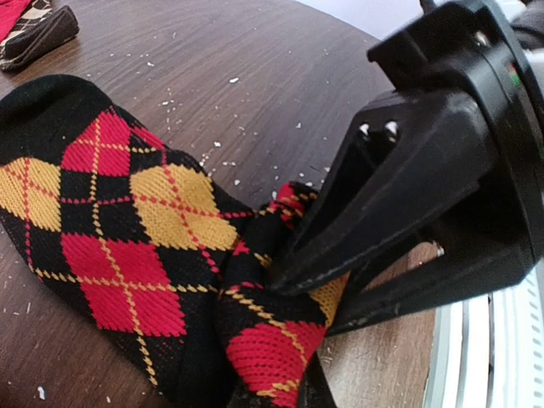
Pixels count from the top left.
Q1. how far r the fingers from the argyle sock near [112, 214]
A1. 85 mm.

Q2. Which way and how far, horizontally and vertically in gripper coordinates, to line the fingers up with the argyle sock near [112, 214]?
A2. 68 mm left / 43 mm up.

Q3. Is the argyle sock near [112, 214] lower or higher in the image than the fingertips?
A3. Higher.

